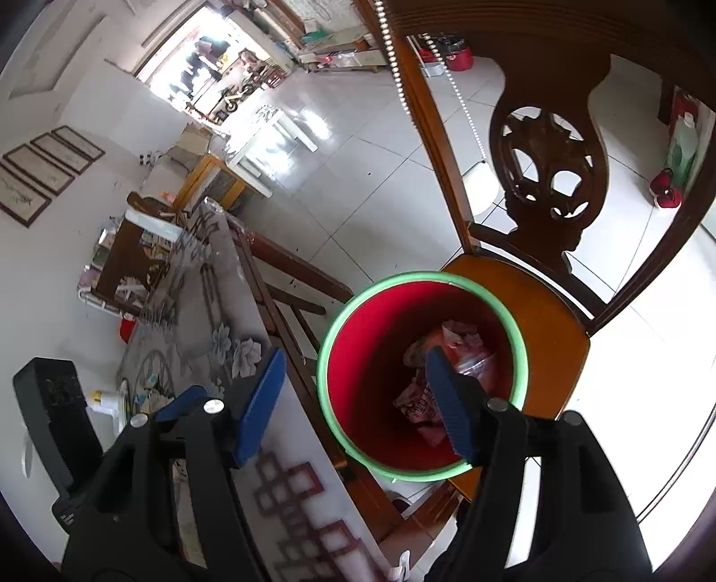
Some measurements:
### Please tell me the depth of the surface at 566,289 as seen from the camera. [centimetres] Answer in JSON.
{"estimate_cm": 36.9}

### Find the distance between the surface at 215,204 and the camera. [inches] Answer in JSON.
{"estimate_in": 25.6}

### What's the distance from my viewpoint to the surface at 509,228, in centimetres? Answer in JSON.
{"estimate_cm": 93.0}

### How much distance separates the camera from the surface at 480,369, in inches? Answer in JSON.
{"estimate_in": 10.9}

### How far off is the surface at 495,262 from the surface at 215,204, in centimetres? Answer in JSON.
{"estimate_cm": 70.3}

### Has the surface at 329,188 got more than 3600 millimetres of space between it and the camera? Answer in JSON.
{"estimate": false}

